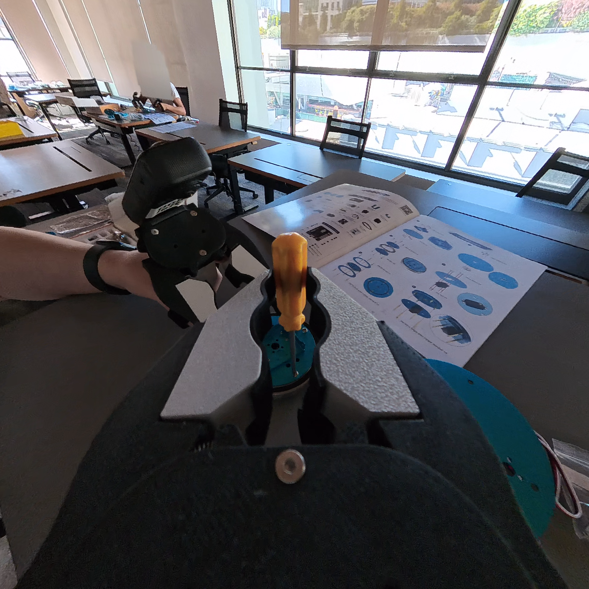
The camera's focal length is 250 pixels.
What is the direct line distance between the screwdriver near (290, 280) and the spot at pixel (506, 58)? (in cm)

Close to 360.1 centimeters.

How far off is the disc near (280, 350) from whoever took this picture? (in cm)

About 24.3 centimeters.

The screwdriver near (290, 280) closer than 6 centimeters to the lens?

nope

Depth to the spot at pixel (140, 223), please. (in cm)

Around 21.8 centimeters.

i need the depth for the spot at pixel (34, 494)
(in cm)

Maybe 17.9 centimeters.

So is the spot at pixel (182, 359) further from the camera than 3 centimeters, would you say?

yep

